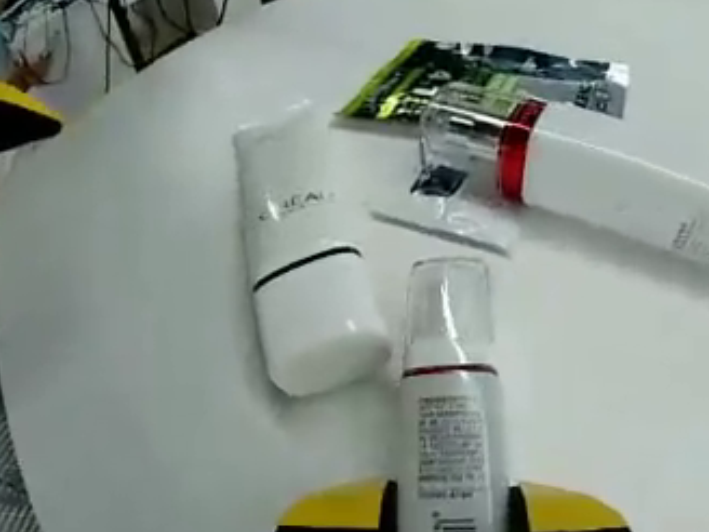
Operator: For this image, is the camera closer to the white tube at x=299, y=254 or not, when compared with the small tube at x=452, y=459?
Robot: no
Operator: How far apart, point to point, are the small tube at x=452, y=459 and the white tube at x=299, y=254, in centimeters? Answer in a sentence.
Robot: The Euclidean distance from the small tube at x=452, y=459 to the white tube at x=299, y=254 measures 8.6 cm.
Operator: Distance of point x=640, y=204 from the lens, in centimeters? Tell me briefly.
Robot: The depth of point x=640, y=204 is 15.0 cm.
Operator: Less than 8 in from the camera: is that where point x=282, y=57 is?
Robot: no
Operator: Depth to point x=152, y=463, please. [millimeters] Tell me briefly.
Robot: The z-distance from the camera to point x=152, y=463 is 152 mm.
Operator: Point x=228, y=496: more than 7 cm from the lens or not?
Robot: yes
